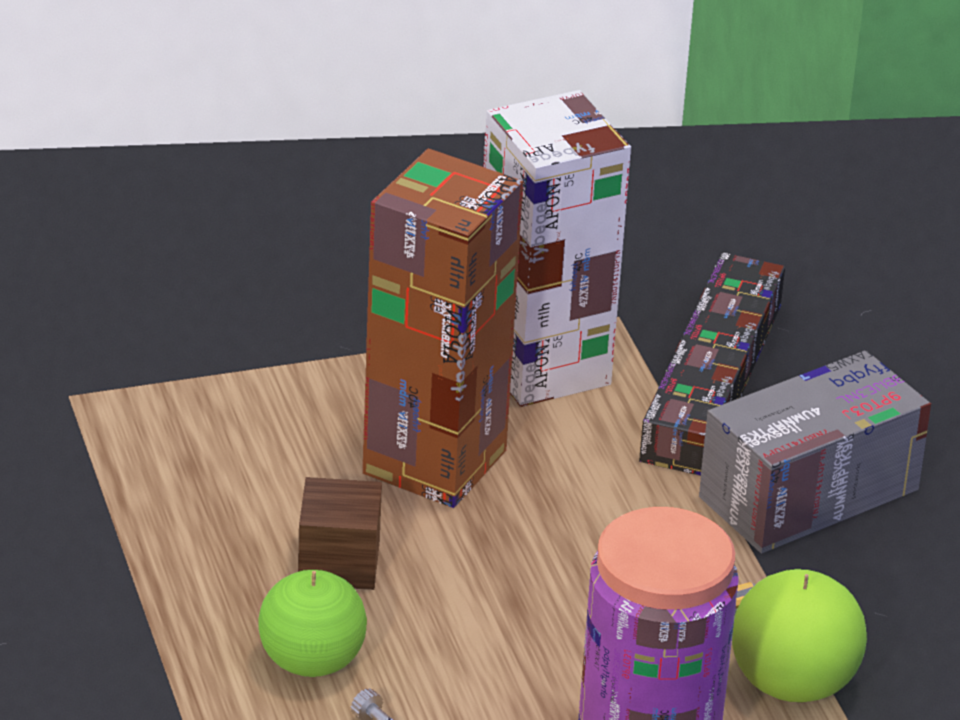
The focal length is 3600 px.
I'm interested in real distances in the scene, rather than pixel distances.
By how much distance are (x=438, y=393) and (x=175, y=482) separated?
0.191m

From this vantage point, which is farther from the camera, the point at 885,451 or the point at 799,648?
the point at 885,451

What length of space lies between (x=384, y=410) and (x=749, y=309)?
11.73 inches

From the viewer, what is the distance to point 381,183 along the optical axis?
265.5 centimetres

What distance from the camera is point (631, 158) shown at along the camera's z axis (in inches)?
106.20

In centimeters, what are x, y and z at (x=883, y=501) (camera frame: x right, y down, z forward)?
(26.6, 9.3, 237.2)

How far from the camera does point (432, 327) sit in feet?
7.465

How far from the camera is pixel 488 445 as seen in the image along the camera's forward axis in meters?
2.368

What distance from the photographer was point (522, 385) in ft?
7.971

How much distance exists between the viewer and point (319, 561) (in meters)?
2.268

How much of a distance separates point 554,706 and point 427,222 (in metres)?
0.309

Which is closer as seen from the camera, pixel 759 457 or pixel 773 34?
pixel 759 457

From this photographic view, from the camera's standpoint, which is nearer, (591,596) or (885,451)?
(591,596)

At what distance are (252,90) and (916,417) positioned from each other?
193.5 cm

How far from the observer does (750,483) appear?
7.581ft

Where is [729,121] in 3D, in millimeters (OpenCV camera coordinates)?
(266, -254, 3830)

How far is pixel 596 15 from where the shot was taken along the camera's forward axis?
4.338 m
